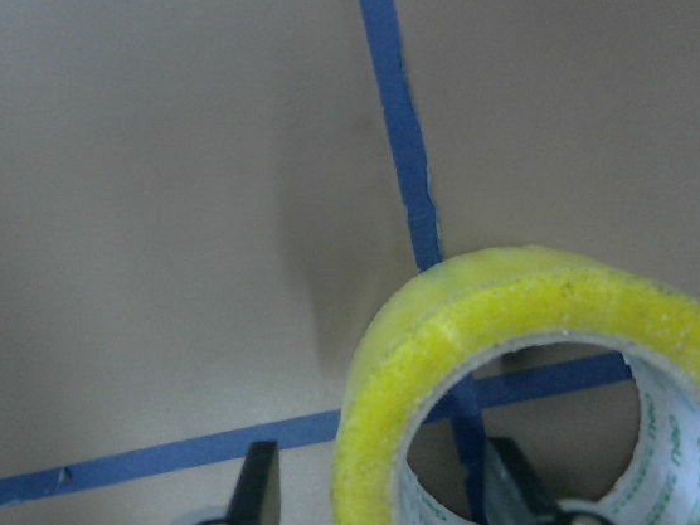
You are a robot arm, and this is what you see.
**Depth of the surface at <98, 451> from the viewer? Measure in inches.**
Close to 7.8 inches.

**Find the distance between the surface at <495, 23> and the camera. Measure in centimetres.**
Roughly 17.2 centimetres from the viewpoint.

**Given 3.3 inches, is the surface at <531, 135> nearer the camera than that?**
No.

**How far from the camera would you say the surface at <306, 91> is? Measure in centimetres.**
It's roughly 17.7 centimetres from the lens.

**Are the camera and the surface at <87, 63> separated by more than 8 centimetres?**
Yes.

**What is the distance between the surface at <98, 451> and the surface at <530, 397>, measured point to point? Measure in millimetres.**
Straight line: 145 millimetres.

